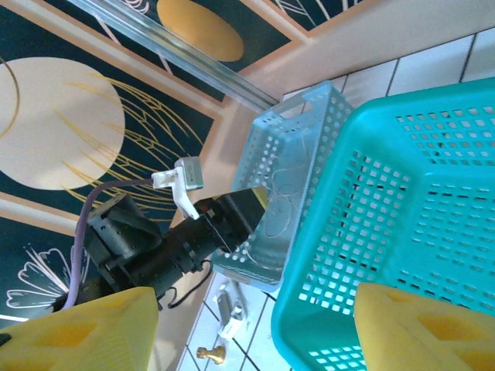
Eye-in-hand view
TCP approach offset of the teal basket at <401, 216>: 0.22 metres
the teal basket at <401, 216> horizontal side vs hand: right
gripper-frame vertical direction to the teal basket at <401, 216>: down
